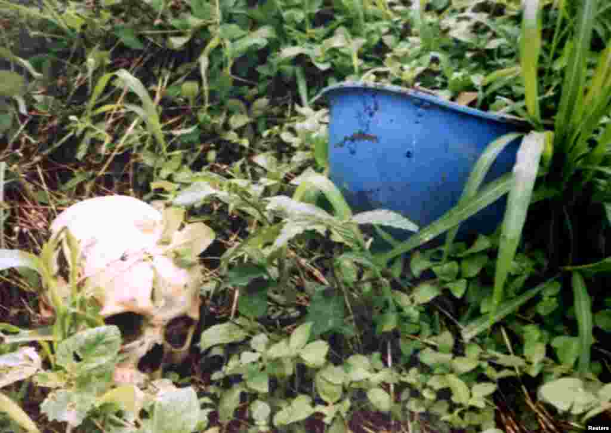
deeper object, point x=247, y=125 vs the human skull at x=138, y=271 = point x=247, y=125
estimated depth of the broad green leaf at x=515, y=211 (centimeters) = 101
estimated depth of point x=580, y=237 (centimeters) = 112
